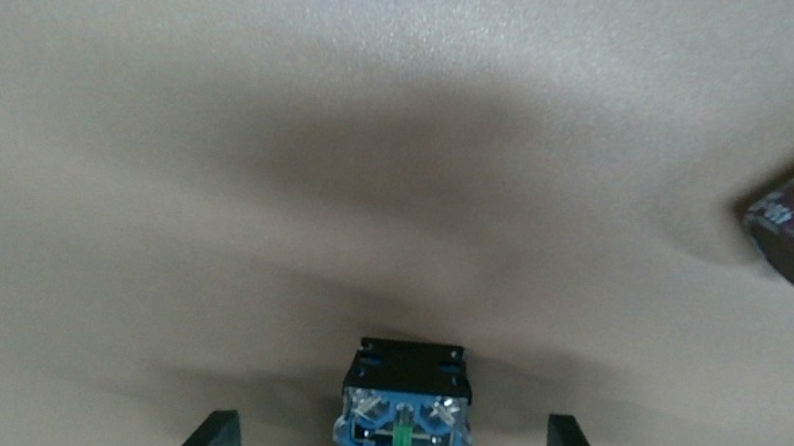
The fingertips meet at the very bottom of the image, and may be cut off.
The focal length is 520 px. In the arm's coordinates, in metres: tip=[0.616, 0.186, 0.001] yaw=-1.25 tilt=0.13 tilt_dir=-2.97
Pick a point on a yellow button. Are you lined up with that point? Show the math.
Yellow button: pixel (404, 426)
Where the gripper would land: (398, 426)
Offset right in the picture ≈ 0.004 m
Offset up in the picture ≈ 0.015 m
Picture right, in the arm's axes = (cos(yaw), sin(yaw)) = (cos(-1.25), sin(-1.25)) = (0.315, -0.949)
Picture up, in the arm's axes = (-sin(yaw), cos(yaw)) = (0.949, 0.315)
Move = offset right × picture right + offset up × picture up = 0.004 × (0.315, -0.949) + 0.015 × (0.949, 0.315) = (0.015, 0.001) m
Goal = tip + move = (0.616, 0.186) + (0.015, 0.001) = (0.631, 0.187) m
Distance to move = √(0.015² + 0.001²) = 0.015 m
Lined up (within 0.02 m)? 0.015 < 0.02, so yes
